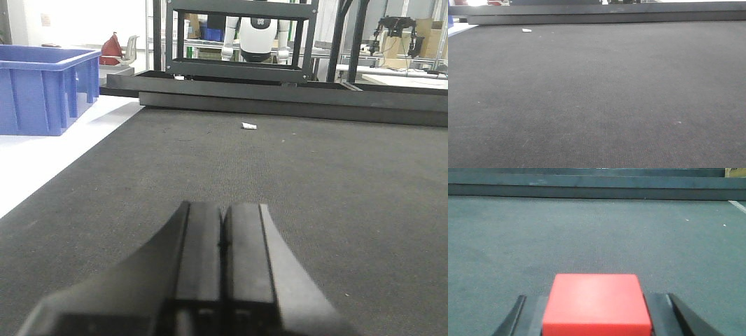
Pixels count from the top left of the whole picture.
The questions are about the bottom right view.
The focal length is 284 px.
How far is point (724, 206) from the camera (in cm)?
91.1
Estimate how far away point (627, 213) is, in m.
0.850
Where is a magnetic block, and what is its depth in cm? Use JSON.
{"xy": [596, 329], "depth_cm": 8.7}
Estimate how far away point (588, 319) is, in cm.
8.8
